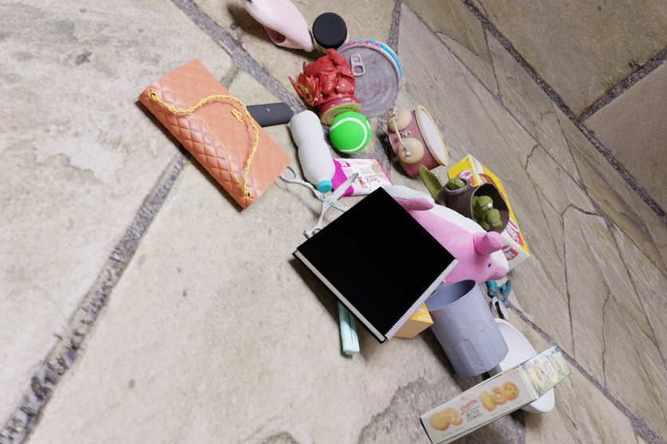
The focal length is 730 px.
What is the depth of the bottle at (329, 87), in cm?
117.2
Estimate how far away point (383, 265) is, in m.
0.91
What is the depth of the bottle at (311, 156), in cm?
102.8
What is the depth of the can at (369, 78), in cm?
124.8
